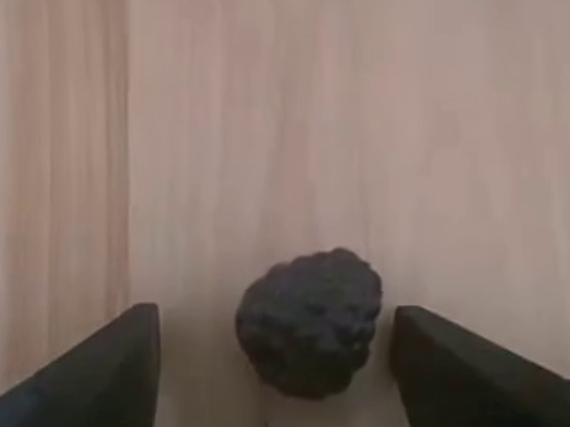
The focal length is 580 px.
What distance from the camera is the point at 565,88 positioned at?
4.59 inches

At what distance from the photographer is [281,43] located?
0.378ft

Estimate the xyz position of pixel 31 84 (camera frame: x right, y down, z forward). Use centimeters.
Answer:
(-5.0, -2.5, 11.1)

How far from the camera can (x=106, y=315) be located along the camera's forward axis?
0.104 m

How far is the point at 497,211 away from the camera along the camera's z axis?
0.111 m

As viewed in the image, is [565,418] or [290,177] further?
[290,177]

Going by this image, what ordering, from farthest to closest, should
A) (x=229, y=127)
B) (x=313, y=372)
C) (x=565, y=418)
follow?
(x=229, y=127) → (x=313, y=372) → (x=565, y=418)

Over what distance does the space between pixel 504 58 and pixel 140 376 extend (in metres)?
0.090

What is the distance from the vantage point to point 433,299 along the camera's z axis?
0.350 feet

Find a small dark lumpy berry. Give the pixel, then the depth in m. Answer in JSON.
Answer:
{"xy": [310, 322], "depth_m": 0.091}

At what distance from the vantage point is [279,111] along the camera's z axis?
0.370 feet

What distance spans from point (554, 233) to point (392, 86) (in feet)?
0.132

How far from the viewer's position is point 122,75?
11.2 cm

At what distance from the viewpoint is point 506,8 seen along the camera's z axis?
0.119m

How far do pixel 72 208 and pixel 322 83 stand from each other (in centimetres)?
5.3

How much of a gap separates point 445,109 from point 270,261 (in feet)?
0.145

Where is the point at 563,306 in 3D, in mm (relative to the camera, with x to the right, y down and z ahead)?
(50, 17, 109)

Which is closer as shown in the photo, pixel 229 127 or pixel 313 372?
pixel 313 372
